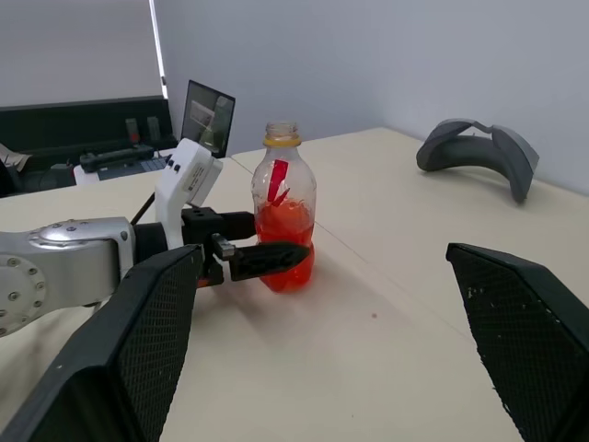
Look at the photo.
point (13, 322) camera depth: 21.3cm
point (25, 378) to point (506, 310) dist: 31.8cm
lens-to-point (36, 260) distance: 21.3cm
